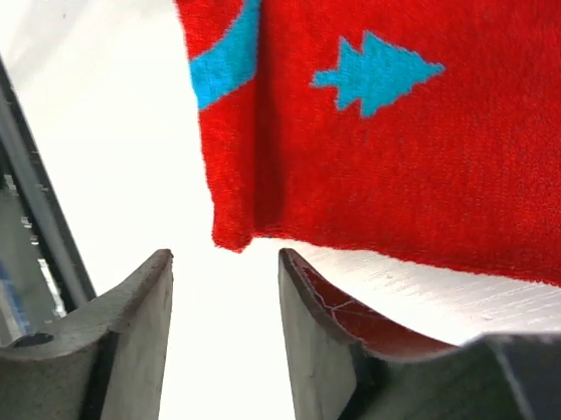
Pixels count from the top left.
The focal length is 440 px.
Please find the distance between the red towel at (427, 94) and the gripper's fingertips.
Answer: About 8.4 cm from the red towel.
